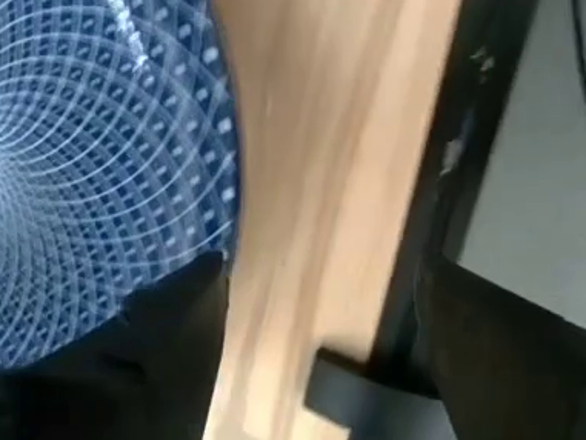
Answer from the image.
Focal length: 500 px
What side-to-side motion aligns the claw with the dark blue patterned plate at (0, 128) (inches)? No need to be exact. Probably 4 inches left.
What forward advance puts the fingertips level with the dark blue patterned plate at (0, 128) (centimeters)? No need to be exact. That'd be 9 centimeters.
